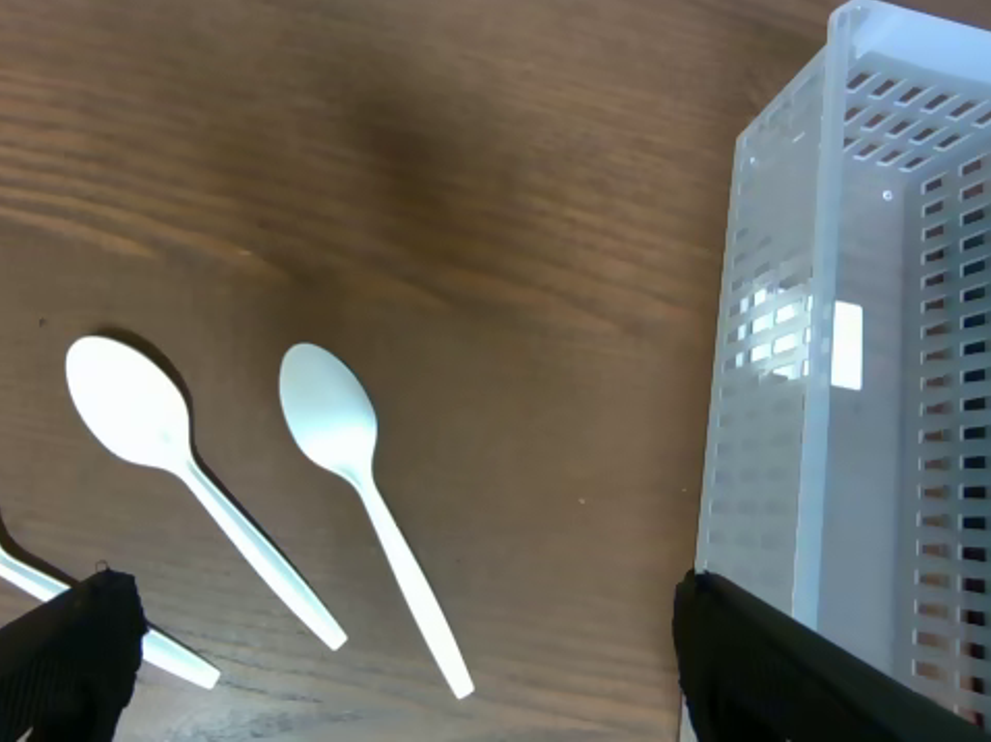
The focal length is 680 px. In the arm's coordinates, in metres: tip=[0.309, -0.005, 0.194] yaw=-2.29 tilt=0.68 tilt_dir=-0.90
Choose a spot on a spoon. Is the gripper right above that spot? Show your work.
Spoon: at (324, 401)
Where the gripper would land: (329, 544)
Offset right in the picture: about -0.004 m
Offset up in the picture: about 0.063 m
Picture right, in the arm's axes = (cos(yaw), sin(yaw)) = (cos(-2.29), sin(-2.29)) = (-0.659, -0.752)
Picture up, in the arm's axes = (-sin(yaw), cos(yaw)) = (0.752, -0.659)
Move = offset right * picture right + offset up * picture up = -0.004 * (-0.659, -0.752) + 0.063 * (0.752, -0.659) = (0.050, -0.039) m
Target = tip + move = (0.309, -0.005) + (0.050, -0.039) = (0.359, -0.044) m
Length of the move = sqrt(0.050^2 + (-0.039)^2) = 0.063 m
Lined up (within 0.02 m)? 0.063 >= 0.02, so no
